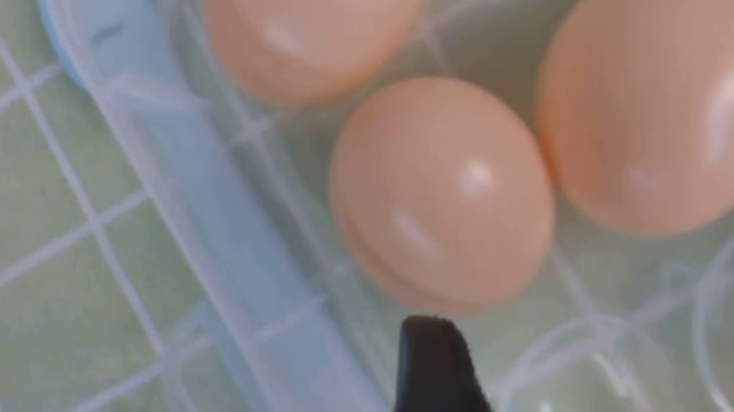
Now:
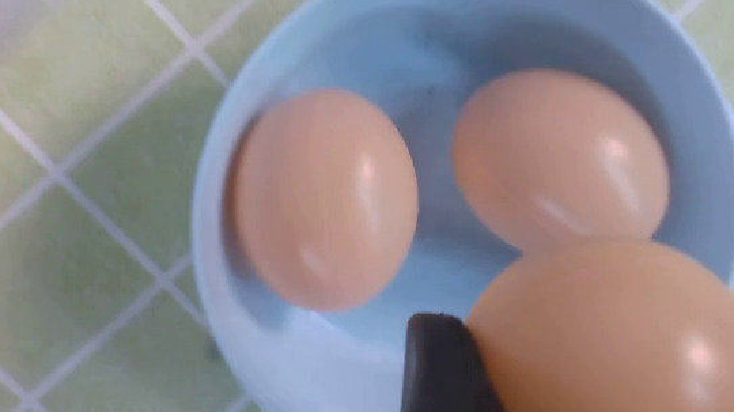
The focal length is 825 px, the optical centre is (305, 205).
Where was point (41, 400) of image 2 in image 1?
out of view
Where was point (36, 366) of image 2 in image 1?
out of view
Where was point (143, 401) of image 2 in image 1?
out of view
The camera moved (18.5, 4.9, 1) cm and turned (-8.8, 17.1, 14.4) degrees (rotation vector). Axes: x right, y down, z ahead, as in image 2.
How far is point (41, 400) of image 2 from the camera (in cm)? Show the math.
Match in image 1: out of view, so can't triangulate
Depth by eye ≈ 22.1 cm
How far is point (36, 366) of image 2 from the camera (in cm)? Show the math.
Match in image 1: out of view, so can't triangulate
Depth by eye ≈ 22.0 cm
